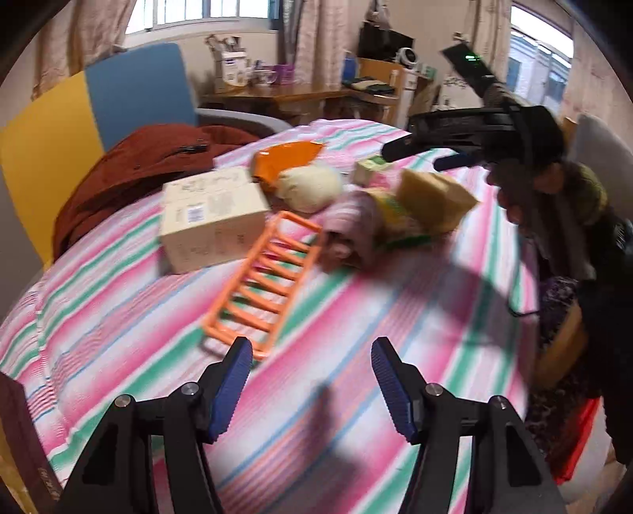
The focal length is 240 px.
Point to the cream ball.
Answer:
(308, 188)

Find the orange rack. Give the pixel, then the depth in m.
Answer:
[265,284], 0.204 m

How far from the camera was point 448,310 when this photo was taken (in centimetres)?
19.7

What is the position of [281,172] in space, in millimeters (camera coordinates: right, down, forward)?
(-35, -121, 264)

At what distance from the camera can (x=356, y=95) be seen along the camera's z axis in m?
1.29

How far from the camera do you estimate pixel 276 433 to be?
0.13 metres

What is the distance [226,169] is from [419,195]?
0.22 metres

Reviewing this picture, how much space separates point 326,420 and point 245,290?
12.1cm

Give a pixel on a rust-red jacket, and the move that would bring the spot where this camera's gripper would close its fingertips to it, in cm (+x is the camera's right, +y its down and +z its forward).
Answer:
(150,166), offset (-24.0, -19.9, 14.7)

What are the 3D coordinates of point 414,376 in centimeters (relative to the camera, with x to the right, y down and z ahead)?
(4.0, 3.9, 8.2)

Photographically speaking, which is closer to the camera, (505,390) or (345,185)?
(505,390)

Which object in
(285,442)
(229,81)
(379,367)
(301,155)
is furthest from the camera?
(229,81)

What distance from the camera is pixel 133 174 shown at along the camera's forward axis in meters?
0.27

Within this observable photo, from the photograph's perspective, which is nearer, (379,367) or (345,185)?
(379,367)

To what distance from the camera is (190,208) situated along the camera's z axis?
19.7 centimetres

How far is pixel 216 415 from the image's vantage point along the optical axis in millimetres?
66

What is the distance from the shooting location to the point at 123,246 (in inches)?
9.02

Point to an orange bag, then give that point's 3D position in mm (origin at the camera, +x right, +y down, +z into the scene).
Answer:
[285, 158], at (-32, -142, 269)

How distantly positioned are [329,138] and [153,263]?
0.41 m

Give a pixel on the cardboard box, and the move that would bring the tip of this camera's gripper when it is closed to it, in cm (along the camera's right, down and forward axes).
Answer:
(213,217), offset (-8.2, -8.4, 5.9)

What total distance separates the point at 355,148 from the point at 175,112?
70.4 cm

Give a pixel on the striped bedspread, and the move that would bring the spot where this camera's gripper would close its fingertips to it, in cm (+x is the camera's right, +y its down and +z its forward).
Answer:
[356,316], offset (3.6, -0.2, 6.2)

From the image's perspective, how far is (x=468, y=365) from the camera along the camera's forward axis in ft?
0.53
